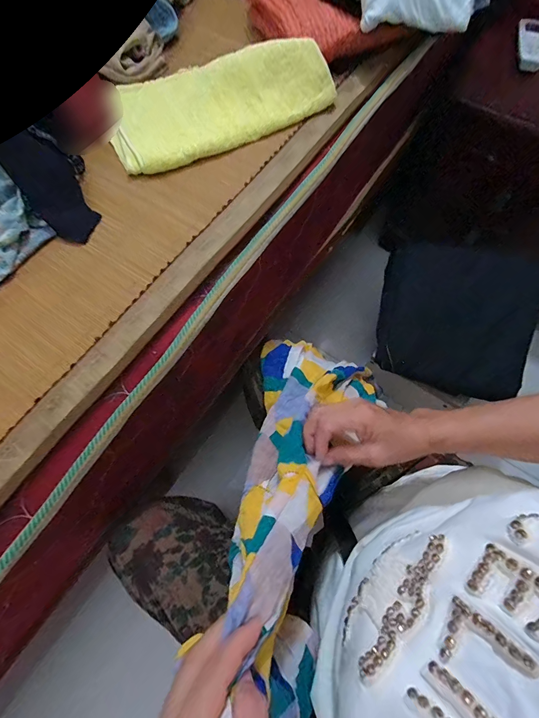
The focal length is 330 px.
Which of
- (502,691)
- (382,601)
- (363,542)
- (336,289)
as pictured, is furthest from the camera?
(336,289)

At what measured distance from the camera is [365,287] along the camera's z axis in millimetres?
1056

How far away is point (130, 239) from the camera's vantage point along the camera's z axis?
0.45 m

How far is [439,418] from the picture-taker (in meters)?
0.35

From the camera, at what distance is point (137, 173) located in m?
0.49

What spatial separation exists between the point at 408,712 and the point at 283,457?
206 mm

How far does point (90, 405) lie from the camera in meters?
0.37

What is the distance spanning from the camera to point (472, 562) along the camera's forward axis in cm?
22.6

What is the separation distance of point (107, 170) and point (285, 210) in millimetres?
283

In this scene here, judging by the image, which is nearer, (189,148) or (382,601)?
(382,601)

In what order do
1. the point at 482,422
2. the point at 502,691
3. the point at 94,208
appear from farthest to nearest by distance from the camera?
1. the point at 94,208
2. the point at 482,422
3. the point at 502,691

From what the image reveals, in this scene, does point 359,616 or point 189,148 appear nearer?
point 359,616

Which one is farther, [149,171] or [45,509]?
[149,171]

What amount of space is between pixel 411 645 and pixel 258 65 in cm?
71.7

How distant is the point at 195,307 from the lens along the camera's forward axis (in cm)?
41.4

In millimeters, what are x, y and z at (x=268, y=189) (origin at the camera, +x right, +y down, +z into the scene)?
(-1, -244, 474)

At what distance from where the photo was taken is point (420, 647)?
21.9 centimetres

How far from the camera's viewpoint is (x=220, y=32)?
0.62 m

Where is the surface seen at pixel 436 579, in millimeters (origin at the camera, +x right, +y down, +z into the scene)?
(119, 158, 237)

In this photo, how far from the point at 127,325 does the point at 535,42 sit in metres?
0.95

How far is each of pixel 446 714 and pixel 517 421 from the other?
0.24 meters

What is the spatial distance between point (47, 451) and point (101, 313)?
6.56 inches

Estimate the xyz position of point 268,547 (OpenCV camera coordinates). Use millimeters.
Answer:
(-1, 153, 269)
